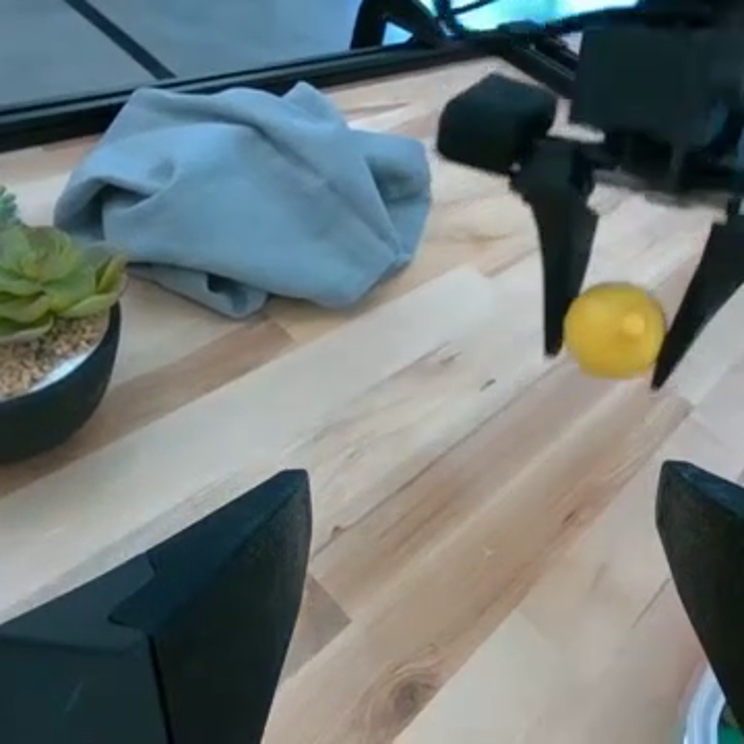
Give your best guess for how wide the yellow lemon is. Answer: It's about 41 mm across.
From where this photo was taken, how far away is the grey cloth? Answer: Around 365 mm.
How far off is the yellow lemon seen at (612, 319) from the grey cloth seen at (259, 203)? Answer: Best guess: 202 mm.
